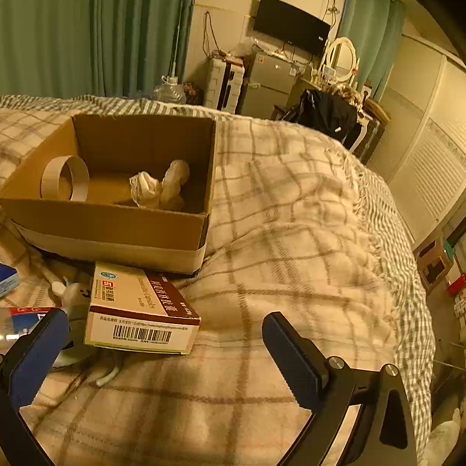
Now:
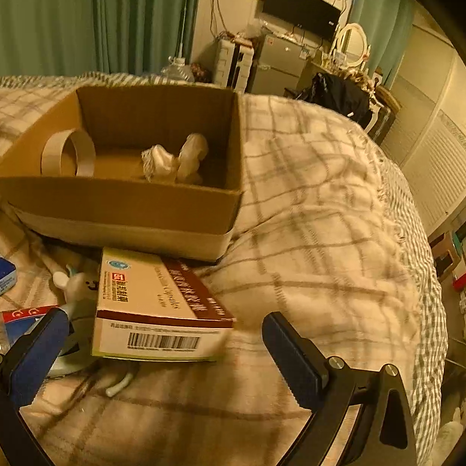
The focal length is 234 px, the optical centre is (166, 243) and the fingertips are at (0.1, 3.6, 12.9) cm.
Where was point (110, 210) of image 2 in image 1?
[101, 230]
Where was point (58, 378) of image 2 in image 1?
[54, 371]
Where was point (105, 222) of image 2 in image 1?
[97, 240]
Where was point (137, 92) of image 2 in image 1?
[127, 121]
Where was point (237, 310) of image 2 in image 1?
[206, 314]
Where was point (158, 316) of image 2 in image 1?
[137, 312]
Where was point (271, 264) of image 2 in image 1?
[240, 276]
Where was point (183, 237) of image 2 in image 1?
[163, 253]
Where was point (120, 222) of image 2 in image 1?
[110, 241]
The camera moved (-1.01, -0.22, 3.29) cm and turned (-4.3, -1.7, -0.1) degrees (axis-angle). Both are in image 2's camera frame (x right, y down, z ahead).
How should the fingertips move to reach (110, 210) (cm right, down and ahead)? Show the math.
In image 1: (101, 230)
Lens distortion: small
Without the rotation = (101, 230) rotated by (4.3, 1.7, 0.1) degrees = (108, 212)
Parallax in x = 108 - 110 = -2 px, too small to triangulate
Depth: about 16.6 cm
Right of the camera = (x - centre x) * depth / focal length = (110 - 166) * 16.6 / 234 = -4.0 cm
Down from the camera = (y - centre y) * depth / focal length = (210 - 243) * 16.6 / 234 = -2.3 cm
From the fingertips = (right, down, depth) - fingertips = (-4.0, -2.3, 16.6) - (0.1, 3.6, 12.9) = (-4.1, -5.9, 3.7) cm
Between the fingers? no
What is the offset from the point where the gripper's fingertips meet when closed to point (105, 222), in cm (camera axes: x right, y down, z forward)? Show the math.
In image 1: (97, 240)
Lens distortion: small
Without the rotation = (97, 240) rotated by (4.3, 1.7, 0.1) degrees = (104, 222)
Parallax in x = 104 - 105 = -1 px, too small to triangulate
Depth: about 17.9 cm
Right of the camera: about -4.8 cm
Down from the camera: about -1.7 cm
From the fingertips = (right, down, depth) - fingertips = (-4.8, -1.7, 17.9) - (0.1, 3.6, 12.9) = (-4.9, -5.3, 5.0) cm
Between the fingers? no
